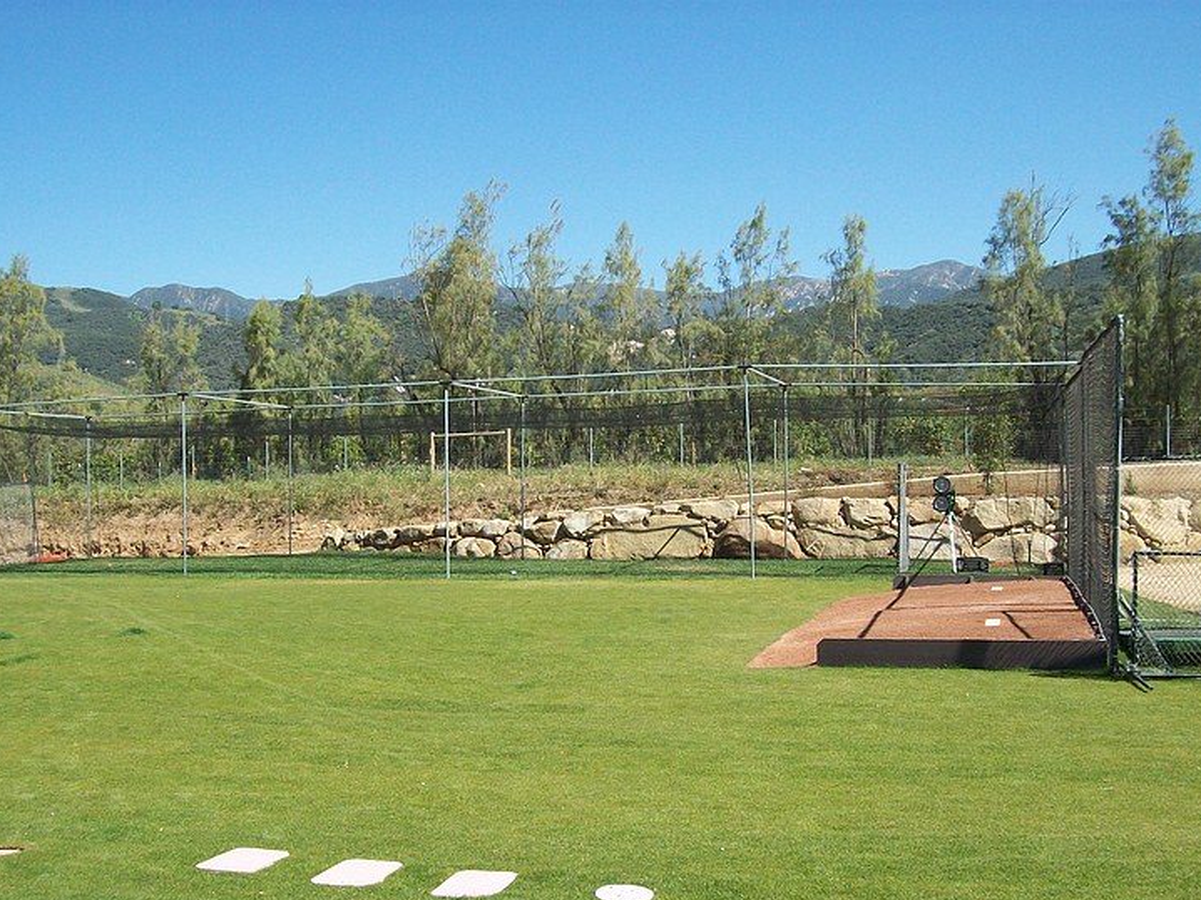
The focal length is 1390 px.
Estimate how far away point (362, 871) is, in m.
5.801
